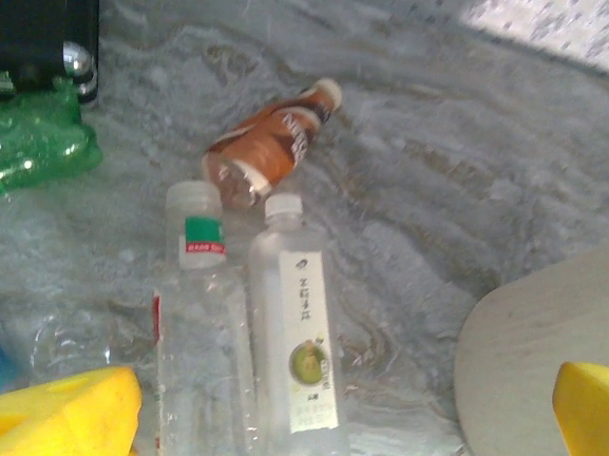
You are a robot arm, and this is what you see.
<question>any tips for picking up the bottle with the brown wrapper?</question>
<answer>Grip it gently around the middle with the jaws across its width, since thin plastic can crush or roll.</answer>
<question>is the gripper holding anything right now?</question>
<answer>No, the yellow jaws are open with nothing held between them.</answer>
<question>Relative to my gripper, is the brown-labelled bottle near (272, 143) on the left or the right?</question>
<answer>left</answer>
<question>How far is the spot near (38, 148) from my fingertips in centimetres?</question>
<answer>28.8</answer>
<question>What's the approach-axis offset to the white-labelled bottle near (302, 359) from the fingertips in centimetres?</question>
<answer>15.0</answer>
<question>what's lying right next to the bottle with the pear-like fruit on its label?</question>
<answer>A clear bottle with a small green and red label is lying right beside it.</answer>
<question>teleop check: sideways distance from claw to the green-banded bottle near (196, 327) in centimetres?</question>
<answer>left by 10.1</answer>
